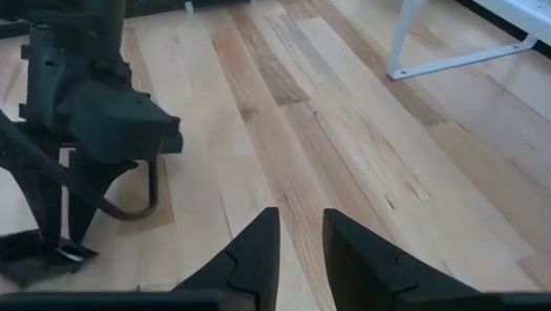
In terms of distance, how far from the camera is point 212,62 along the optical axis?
17.93 inches

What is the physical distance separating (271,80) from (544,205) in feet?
0.990

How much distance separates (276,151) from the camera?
0.343 m

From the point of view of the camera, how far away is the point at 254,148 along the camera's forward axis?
34.7 centimetres

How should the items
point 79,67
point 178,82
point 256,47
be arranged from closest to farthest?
point 79,67 → point 178,82 → point 256,47

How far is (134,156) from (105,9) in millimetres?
100

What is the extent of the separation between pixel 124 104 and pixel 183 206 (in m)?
0.116

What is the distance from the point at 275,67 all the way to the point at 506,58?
30.0cm

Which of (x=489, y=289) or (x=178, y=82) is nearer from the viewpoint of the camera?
(x=489, y=289)

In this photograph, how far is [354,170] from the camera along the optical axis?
0.324 meters

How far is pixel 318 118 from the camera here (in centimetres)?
37.6

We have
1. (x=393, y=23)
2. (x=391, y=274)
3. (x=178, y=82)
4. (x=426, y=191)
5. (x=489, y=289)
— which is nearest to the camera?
(x=391, y=274)

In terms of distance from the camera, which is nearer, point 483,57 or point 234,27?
point 483,57

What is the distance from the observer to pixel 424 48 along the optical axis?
46.7 centimetres

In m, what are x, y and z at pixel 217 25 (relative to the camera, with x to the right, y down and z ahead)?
(-0.088, -0.198, 0.526)

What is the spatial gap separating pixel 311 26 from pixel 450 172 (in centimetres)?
30.6

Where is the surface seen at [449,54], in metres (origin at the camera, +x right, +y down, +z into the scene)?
(0.230, -0.134, 0.458)

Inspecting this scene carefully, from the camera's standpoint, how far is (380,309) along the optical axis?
2.54 inches

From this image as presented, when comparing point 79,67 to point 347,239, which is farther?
point 79,67

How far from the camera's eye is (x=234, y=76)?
0.433m

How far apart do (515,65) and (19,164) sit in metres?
0.533

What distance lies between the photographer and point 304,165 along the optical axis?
330 mm

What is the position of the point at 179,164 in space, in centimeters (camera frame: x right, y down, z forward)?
(-9.4, 0.9, 33.4)
